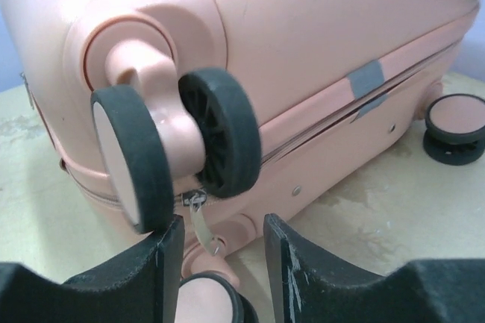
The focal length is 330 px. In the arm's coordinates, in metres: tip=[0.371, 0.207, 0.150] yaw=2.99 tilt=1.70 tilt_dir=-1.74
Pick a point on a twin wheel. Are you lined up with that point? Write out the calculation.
Twin wheel: at (214, 98)
Where the gripper would land if it went straight down: (222, 235)
Gap right in the picture ≈ 0.007 m (measured parallel to the ground, though from here the point appears left of the landing spot)
Gap up in the picture ≈ 0.006 m
Picture right, in the arm's axes = (cos(yaw), sin(yaw)) = (cos(2.99), sin(2.99)) = (-0.989, 0.151)
Picture up, in the arm's axes = (-sin(yaw), cos(yaw)) = (-0.151, -0.989)
Move = gap right × picture right + gap up × picture up = 0.007 × (-0.989, 0.151) + 0.006 × (-0.151, -0.989) = (-0.008, -0.005) m
Target = tip + move = (0.371, 0.207) + (-0.008, -0.005) = (0.363, 0.202) m
Distance to move = √((-0.008)² + (-0.005)²) = 0.009 m
Lined up (within 0.02 m)? 0.009 < 0.02, so yes
